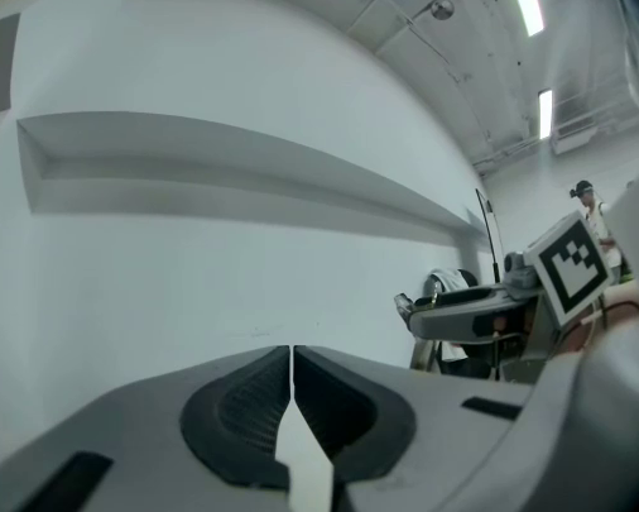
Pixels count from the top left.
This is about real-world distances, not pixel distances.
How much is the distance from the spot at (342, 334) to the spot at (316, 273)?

21.6 centimeters.

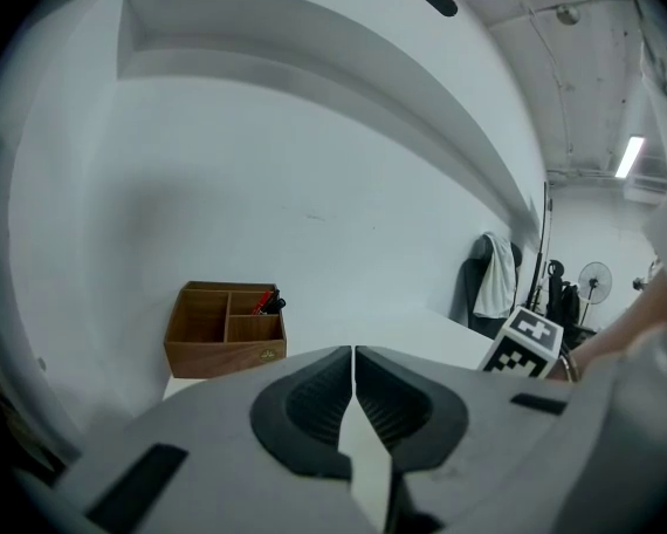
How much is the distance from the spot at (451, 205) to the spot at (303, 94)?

67.2 centimeters.

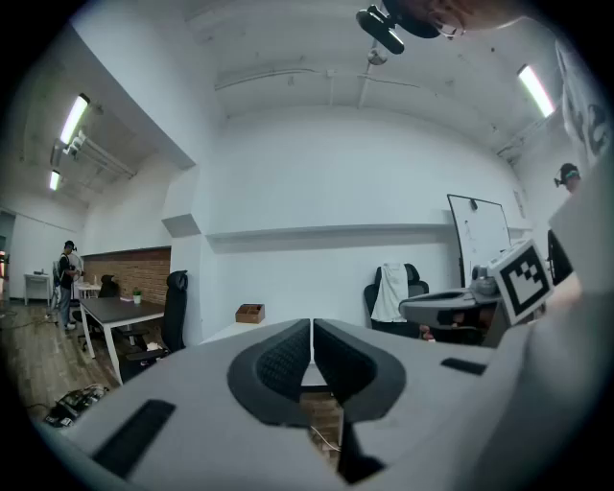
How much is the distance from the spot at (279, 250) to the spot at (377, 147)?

136.3 centimeters.

